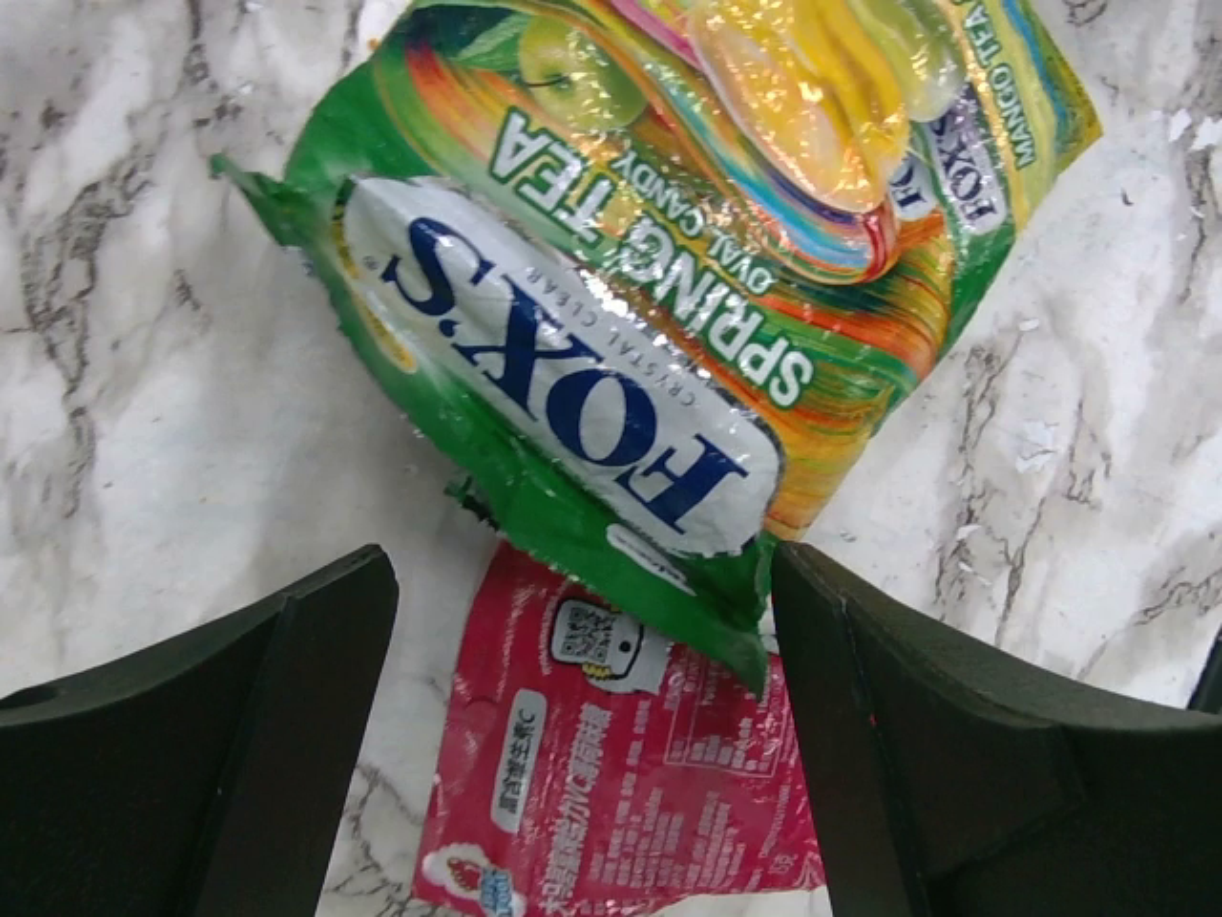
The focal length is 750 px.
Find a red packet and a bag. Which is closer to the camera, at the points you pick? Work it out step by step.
Red packet: pixel (617, 782), depth ≈ 16.0 cm
Bag: pixel (646, 249), depth ≈ 13.0 cm
Comparison: 13.0 < 16.0
Closer to the camera: bag
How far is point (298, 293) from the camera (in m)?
0.147
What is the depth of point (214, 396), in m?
0.146
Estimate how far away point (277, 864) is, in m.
0.097
